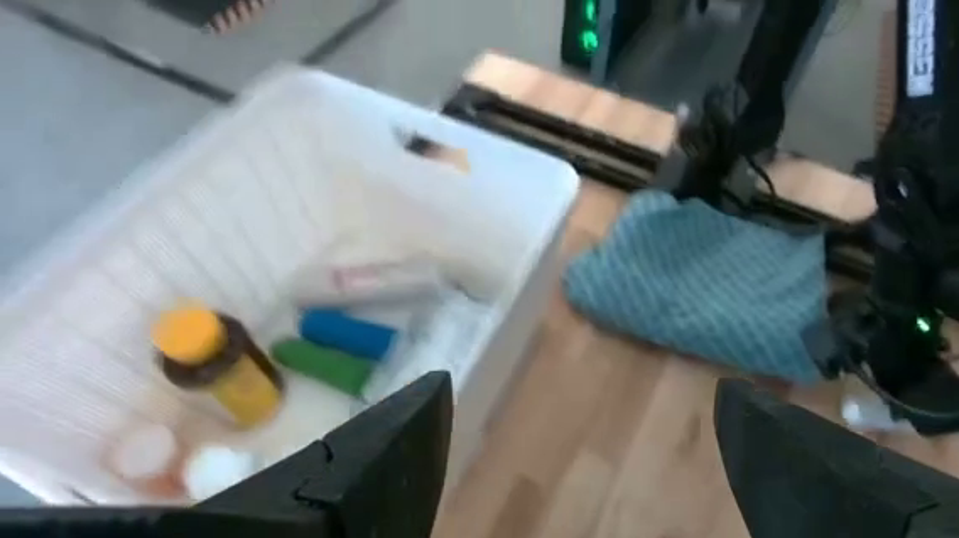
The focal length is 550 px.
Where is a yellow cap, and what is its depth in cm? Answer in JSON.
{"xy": [188, 331], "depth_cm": 43.8}
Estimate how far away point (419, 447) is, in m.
0.08
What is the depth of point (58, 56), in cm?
212.4
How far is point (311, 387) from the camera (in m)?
0.55
